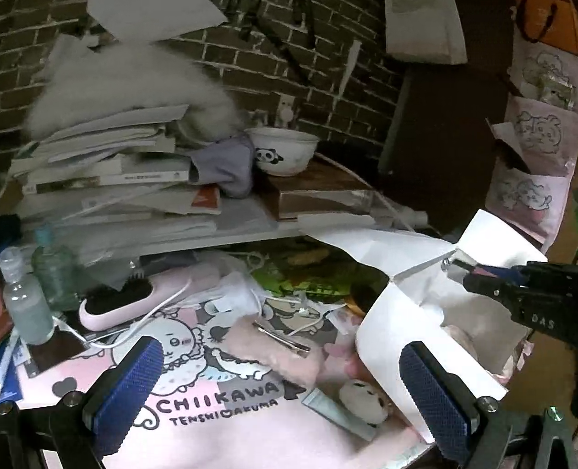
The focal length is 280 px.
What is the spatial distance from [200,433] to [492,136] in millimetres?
736

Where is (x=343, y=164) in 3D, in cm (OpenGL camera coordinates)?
(10.3, 13.4, -51.8)

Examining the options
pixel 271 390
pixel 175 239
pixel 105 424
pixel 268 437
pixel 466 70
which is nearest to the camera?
pixel 105 424

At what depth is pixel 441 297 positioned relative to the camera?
334 mm

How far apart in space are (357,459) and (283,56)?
0.762 m

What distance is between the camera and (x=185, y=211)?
333mm

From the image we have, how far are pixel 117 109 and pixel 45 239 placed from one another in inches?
9.15

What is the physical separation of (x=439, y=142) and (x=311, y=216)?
1.655ft

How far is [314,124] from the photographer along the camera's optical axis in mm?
717

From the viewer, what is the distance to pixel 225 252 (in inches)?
16.79

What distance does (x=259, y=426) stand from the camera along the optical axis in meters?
0.214

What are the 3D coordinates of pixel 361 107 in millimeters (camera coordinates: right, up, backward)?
(213, 377, -750)

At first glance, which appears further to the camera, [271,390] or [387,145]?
[387,145]

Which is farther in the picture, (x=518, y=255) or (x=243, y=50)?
(x=243, y=50)

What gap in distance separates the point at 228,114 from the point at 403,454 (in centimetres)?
55.0

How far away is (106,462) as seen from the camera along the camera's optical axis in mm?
133

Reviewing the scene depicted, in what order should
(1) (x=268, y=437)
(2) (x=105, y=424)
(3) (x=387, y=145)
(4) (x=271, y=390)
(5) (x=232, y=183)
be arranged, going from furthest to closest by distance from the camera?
(3) (x=387, y=145), (5) (x=232, y=183), (4) (x=271, y=390), (1) (x=268, y=437), (2) (x=105, y=424)

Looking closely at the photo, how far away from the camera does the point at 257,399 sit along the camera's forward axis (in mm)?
241

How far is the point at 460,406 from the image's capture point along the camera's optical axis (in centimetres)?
5.9

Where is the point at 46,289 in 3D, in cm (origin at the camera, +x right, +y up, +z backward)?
(-28.1, -5.6, -23.1)

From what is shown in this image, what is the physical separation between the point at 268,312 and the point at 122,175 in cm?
26.5

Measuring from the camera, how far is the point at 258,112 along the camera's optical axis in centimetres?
63.8

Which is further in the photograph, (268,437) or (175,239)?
(175,239)
